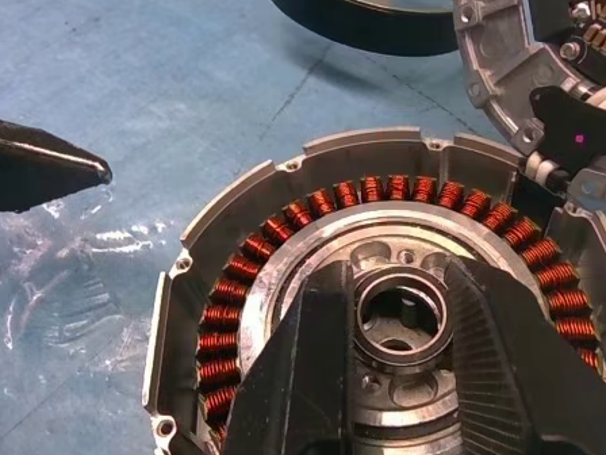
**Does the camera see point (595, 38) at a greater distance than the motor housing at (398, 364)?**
Yes.

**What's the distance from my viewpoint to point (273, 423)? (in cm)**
Approximately 6.2 centimetres.

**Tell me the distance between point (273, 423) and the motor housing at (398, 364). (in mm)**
Approximately 42 millimetres.

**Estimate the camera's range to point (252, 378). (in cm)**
Approximately 7.1 centimetres.

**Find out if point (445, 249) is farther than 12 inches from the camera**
No.

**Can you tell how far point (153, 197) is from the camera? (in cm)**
Approximately 20.6 centimetres.

